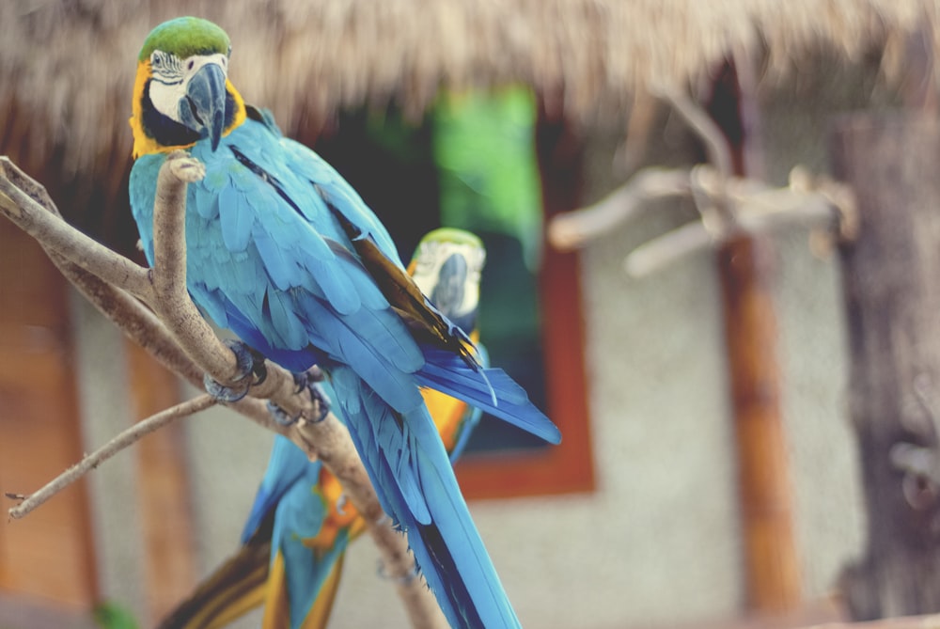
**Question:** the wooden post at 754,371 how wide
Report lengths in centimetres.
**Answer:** 10 centimetres.

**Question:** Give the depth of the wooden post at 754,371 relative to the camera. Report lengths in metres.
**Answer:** 3.19 metres.

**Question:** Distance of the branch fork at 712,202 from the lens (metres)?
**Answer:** 2.68 metres.

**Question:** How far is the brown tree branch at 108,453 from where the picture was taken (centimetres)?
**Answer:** 153 centimetres.

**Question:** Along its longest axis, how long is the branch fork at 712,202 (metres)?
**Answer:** 0.55 metres.

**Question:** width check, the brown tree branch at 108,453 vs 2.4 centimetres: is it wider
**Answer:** No.

